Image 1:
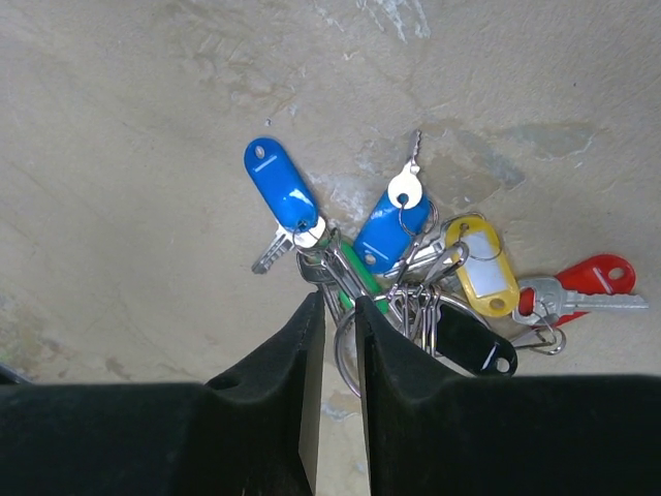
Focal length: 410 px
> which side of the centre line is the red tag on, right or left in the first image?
right
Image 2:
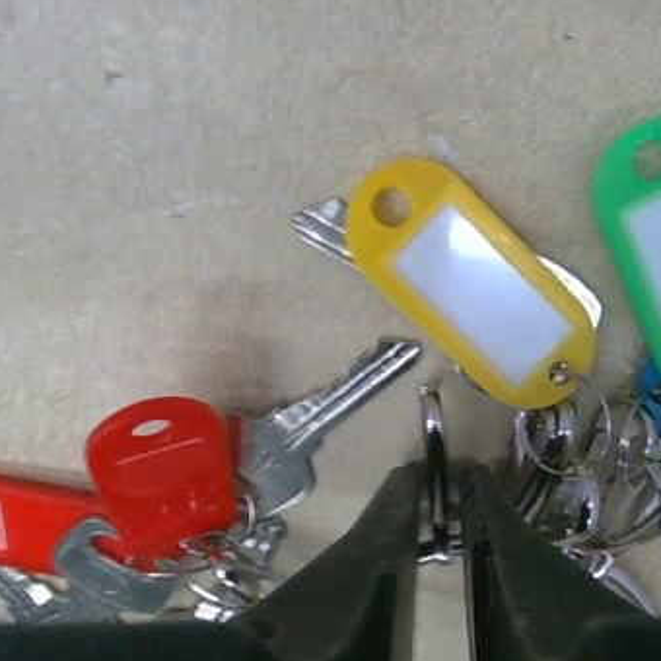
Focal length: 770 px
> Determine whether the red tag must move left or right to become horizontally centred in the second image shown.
right
